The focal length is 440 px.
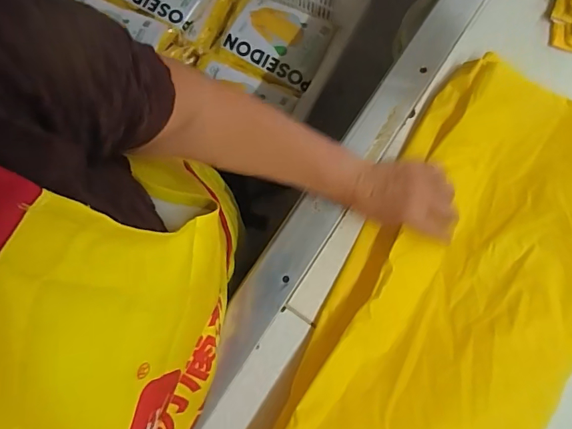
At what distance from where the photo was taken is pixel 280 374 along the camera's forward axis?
49.7cm

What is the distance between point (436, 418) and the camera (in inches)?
16.88

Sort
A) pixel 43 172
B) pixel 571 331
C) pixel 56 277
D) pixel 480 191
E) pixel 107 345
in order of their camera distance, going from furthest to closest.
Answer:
pixel 480 191 → pixel 571 331 → pixel 107 345 → pixel 56 277 → pixel 43 172

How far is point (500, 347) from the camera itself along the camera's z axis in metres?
0.44

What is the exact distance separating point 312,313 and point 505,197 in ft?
0.82

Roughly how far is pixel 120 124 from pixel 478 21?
475mm

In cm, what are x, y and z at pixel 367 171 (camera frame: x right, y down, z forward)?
(8.7, -4.7, 46.6)

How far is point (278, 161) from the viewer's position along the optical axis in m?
0.42

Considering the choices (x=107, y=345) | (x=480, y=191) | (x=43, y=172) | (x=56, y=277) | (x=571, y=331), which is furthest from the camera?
(x=480, y=191)

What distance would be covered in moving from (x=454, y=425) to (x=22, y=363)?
0.37m

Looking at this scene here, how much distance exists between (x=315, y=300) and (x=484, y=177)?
0.777 ft

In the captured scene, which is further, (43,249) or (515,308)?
(515,308)

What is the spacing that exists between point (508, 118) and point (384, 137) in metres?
0.14

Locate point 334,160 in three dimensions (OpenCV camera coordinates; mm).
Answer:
(49, -56, 442)

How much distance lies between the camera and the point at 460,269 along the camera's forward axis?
480 mm

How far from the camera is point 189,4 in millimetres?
1219

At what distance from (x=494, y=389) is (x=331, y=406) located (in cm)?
15.3

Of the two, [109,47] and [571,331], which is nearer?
[109,47]

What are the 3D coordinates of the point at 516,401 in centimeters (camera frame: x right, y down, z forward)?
(21.3, 16.9, 42.6)

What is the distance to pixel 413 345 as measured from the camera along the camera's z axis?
0.46 metres

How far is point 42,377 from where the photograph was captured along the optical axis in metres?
0.20

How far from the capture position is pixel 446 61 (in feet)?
1.73

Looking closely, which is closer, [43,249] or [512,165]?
[43,249]
